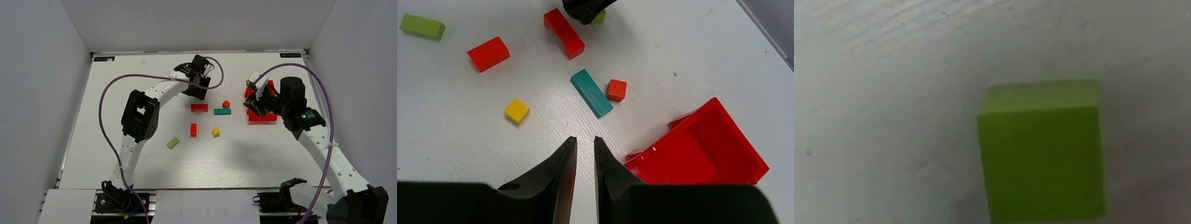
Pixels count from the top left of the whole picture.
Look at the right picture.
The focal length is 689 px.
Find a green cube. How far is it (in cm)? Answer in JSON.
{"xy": [1043, 151], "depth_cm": 14.2}
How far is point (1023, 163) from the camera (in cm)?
14.3
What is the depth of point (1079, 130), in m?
0.140
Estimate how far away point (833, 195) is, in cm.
17.3
